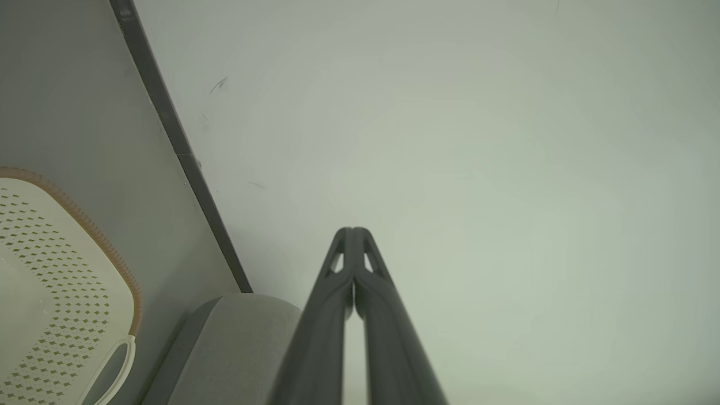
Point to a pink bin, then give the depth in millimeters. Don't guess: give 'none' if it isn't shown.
none
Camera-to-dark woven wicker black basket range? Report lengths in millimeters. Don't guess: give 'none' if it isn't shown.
none
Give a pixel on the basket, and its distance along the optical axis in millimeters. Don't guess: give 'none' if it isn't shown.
(53, 267), 374 mm
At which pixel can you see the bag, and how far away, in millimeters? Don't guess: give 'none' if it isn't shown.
none
